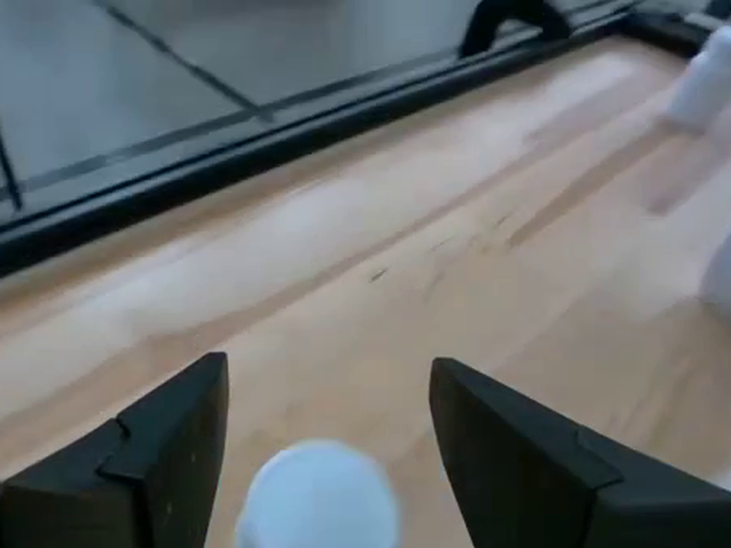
Prompt: to get to the upright pill bottle, which way does the gripper go and how far on each axis
I need it in cm.
Response: left 0.3; down 3.5; forward 0.3

